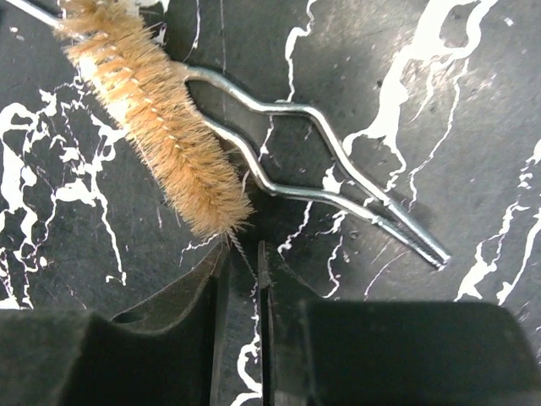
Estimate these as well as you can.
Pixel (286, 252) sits 151 mm from the camera.
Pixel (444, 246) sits 139 mm from the camera.
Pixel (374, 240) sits 143 mm from the camera.
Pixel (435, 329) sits 33 mm from the camera.
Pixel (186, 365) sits 65 mm from the camera.
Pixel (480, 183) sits 130 mm from the camera.
